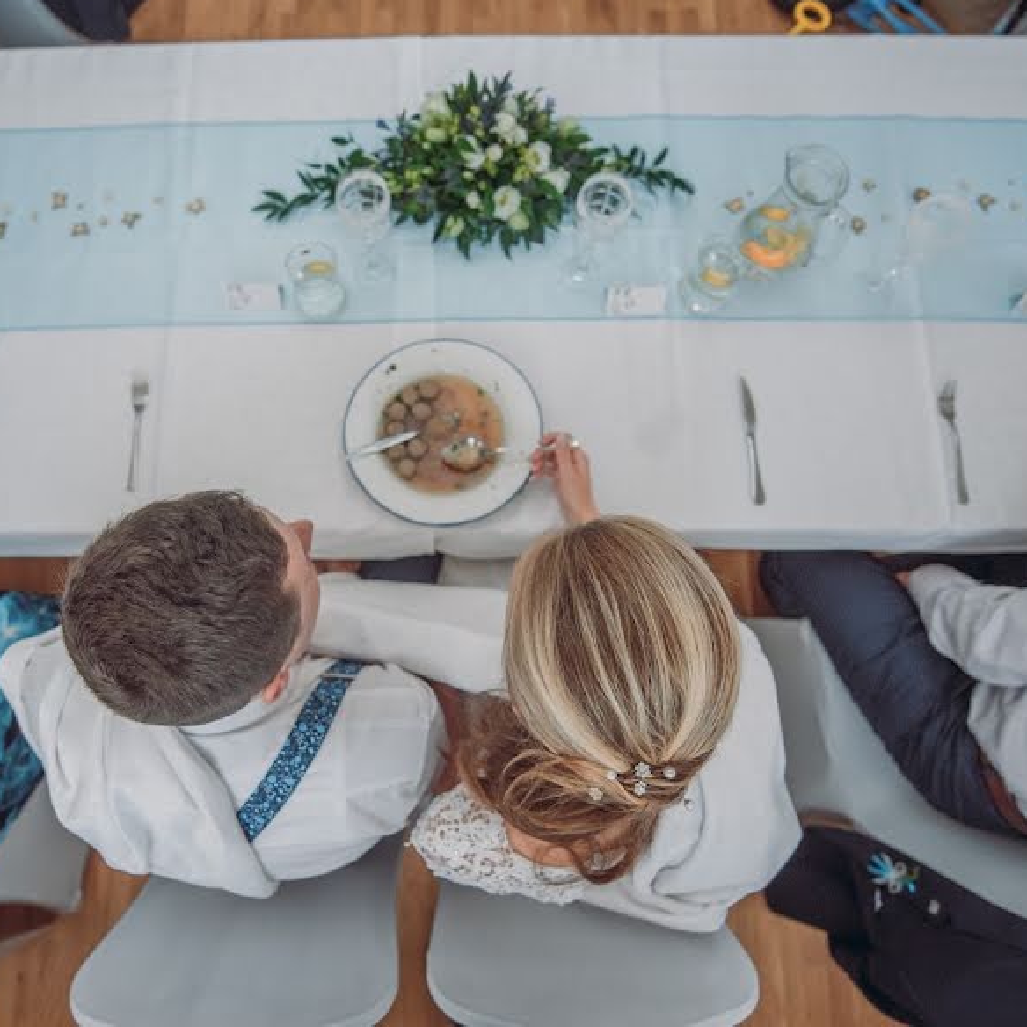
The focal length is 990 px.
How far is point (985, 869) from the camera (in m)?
1.467
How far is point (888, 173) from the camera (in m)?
1.613
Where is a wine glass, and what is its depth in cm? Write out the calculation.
Location: (597, 222)
Endpoints: (574, 285), (616, 174)
Size in pixels = sqrt((616 - 574)^2 + (285 - 174)^2) = 119 px
Actual size: about 18.7 cm
Depth = focal length * actual size / size in pixels = 990 * 18.7 / 119 = 155.6 cm
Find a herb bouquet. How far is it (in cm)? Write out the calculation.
Location: (479, 166)
Endpoints: (264, 194), (690, 183)
Size in pixels = sqrt((690 - 264)^2 + (194 - 183)^2) = 426 px
Actual size: about 66.0 cm
Depth = focal length * actual size / size in pixels = 990 * 66.0 / 426 = 153.4 cm
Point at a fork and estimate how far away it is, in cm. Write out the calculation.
Location: (955, 438)
Endpoints: (946, 382), (964, 505)
Size in pixels = sqrt((964 - 946)^2 + (505 - 382)^2) = 124 px
Actual size: about 18.8 cm
Depth = focal length * actual size / size in pixels = 990 * 18.8 / 124 = 150.1 cm
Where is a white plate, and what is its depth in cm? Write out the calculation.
Location: (424, 366)
Endpoints: (349, 461), (537, 401)
Size in pixels = sqrt((537 - 349)^2 + (461 - 401)^2) = 197 px
Actual size: about 29.7 cm
Depth = focal length * actual size / size in pixels = 990 * 29.7 / 197 = 149.3 cm
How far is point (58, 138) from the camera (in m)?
1.665
